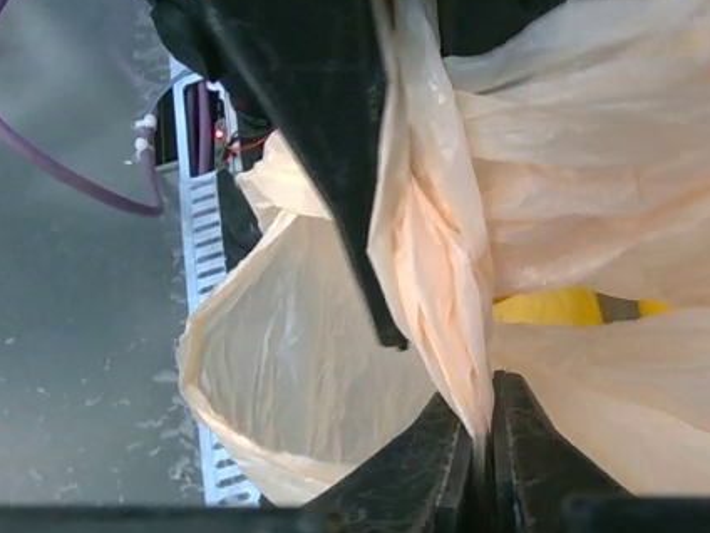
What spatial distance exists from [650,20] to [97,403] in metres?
0.436

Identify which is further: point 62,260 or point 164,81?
point 164,81

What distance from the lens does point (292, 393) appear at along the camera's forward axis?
193mm

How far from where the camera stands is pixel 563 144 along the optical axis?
0.101 metres

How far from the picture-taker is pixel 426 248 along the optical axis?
0.110 metres

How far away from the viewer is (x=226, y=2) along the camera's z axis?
88 millimetres

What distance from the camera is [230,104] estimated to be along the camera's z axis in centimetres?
50.6

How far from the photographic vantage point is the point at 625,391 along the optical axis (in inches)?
5.34

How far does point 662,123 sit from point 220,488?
371mm

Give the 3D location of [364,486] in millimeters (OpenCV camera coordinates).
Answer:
(1, 26, 86)

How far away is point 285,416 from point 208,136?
1.209 feet

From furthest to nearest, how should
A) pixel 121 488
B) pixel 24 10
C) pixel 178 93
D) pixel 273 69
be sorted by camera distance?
pixel 24 10 → pixel 178 93 → pixel 121 488 → pixel 273 69

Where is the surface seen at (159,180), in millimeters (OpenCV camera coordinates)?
(-128, -57, 526)

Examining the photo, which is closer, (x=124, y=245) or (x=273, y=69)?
(x=273, y=69)

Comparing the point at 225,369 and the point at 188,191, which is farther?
the point at 188,191

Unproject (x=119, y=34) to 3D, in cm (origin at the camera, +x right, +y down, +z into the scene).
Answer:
(-17.3, -17.5, 59.8)

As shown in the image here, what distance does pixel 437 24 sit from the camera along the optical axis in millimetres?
97

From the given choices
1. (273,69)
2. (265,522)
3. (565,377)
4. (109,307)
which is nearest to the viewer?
(265,522)

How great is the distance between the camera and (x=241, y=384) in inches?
7.61

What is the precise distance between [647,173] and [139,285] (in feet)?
1.408

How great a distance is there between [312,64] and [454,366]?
0.156 feet

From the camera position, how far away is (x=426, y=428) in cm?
10.7

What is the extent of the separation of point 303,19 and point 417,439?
5.7 centimetres
